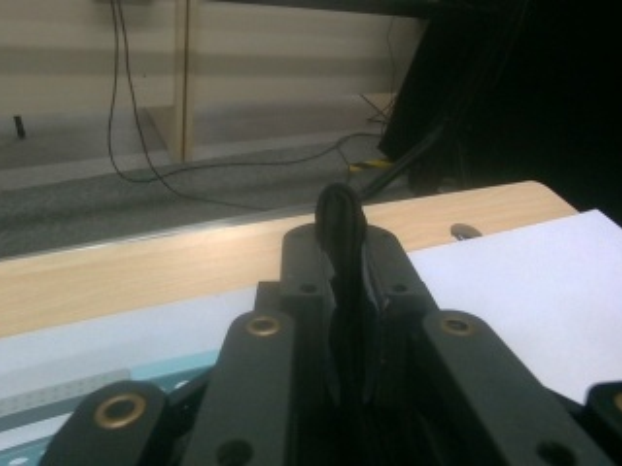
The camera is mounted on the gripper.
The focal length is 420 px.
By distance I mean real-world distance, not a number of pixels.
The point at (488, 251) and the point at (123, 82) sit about 116.3 cm from each other.
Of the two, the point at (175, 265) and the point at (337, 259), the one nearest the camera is the point at (337, 259).
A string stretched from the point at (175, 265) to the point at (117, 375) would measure 20.0 cm.
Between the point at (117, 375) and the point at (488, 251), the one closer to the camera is the point at (117, 375).
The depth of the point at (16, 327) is 33.7 cm.
